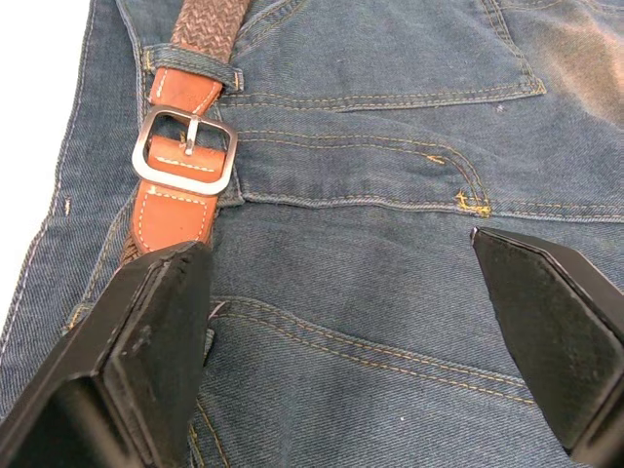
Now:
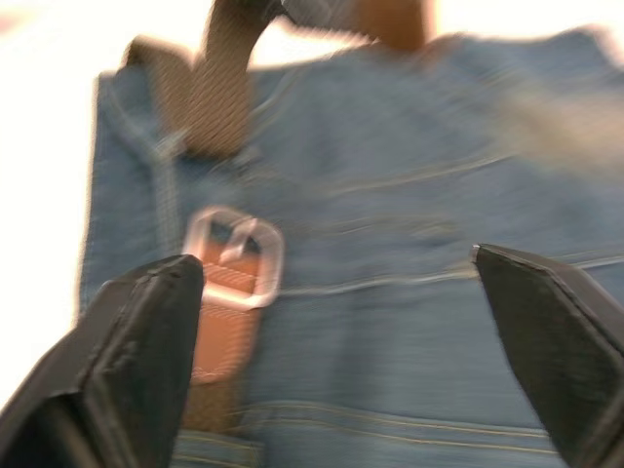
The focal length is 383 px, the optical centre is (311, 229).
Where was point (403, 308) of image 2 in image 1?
[389, 232]
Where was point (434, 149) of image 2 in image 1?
[460, 76]
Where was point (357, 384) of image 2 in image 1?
[324, 300]
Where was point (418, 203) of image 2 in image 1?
[430, 129]
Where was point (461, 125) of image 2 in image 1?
[497, 54]
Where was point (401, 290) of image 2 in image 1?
[391, 214]
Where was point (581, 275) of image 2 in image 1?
on the gripper
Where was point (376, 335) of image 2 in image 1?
[355, 256]
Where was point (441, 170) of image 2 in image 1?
[463, 98]
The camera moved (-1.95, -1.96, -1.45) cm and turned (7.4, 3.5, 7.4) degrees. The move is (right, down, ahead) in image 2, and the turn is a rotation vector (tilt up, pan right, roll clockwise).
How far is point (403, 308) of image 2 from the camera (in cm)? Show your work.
In image 1: (389, 232)
Lens distortion: small
Corrected for the turn = (389, 232) rotated by (-7.4, -3.5, -7.4) degrees = (368, 273)
Shift in x = 368 - 403 = -35 px
Pixels from centre = 368 - 311 = 57 px
Depth = (focal length × move right - pixels from centre × move ahead) / shift = (383 × (-1.95) - 57 × (-1.45)) / (-35) = (-746.85 - (-82.65)) / (-35) = -664.2 / (-35) = 19.0 cm
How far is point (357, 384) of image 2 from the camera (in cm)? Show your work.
In image 1: (324, 300)
Lens distortion: small
Corrected for the turn = (324, 300) rotated by (-7.4, -3.5, -7.4) degrees = (313, 352)
Shift in x = 313 - 357 = -44 px
Pixels from centre = 313 - 311 = 2 px
Depth = (focal length × move right - pixels from centre × move ahead) / shift = (383 × (-1.95) - 2 × (-1.45)) / (-44) = (-746.85 - (-2.9)) / (-44) = -743.95 / (-44) = 16.9 cm
